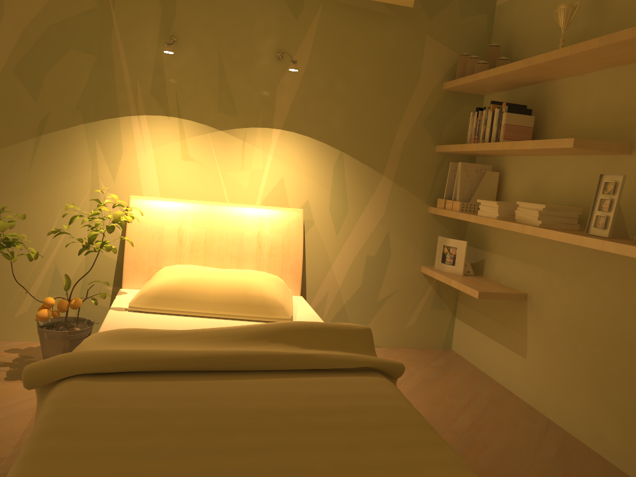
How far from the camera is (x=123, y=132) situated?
3.15 m

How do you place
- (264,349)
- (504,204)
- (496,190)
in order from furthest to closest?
(496,190) → (504,204) → (264,349)

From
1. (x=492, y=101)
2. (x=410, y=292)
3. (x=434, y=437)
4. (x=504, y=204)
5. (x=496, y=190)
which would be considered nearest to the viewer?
(x=434, y=437)

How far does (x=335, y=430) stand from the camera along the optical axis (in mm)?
1530

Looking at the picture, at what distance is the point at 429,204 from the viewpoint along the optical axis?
3648mm

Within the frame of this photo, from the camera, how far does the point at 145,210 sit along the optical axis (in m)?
3.14

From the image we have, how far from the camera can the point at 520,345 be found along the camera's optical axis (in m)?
3.08

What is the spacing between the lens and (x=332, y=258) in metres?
3.54

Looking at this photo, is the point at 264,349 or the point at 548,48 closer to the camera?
the point at 264,349

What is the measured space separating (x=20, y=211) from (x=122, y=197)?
55cm

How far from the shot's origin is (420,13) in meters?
3.45

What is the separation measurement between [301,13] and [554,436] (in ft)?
8.76

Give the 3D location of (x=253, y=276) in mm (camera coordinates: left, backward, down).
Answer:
(341, -2893, 197)

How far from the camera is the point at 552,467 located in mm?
2310

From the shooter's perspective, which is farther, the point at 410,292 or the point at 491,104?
the point at 410,292

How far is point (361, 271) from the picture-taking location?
3601 mm

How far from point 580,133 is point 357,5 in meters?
1.53

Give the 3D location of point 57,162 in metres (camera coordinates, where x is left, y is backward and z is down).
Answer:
(1.46, -3.09, -0.43)

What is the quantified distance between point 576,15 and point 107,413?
2.81 metres

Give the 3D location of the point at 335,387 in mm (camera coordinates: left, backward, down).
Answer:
(-57, -1839, 497)

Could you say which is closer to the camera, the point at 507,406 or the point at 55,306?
the point at 507,406

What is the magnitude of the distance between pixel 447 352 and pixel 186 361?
2381 millimetres

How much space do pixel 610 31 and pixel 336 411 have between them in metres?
2.18
